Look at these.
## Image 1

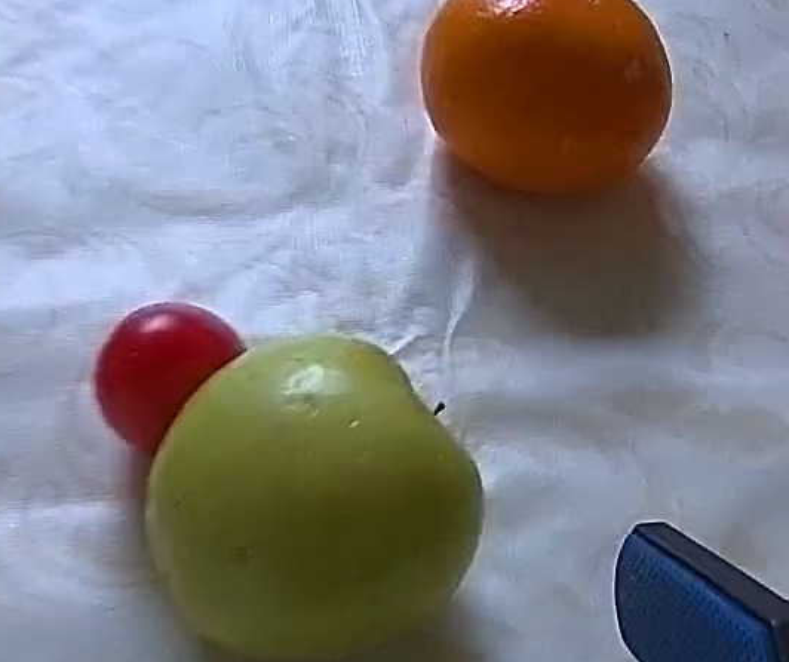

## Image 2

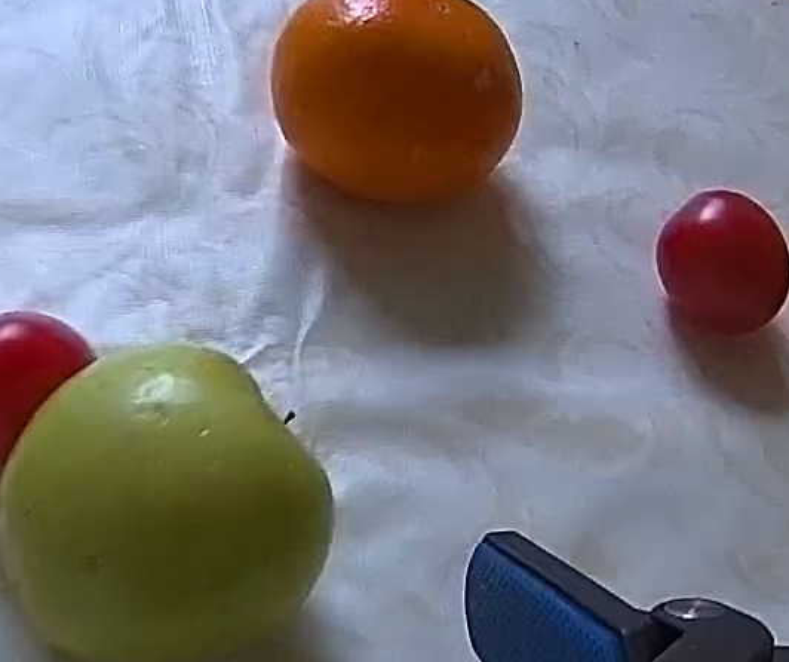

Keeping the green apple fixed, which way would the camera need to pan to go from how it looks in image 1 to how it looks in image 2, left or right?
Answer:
right
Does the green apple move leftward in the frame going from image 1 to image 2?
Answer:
yes
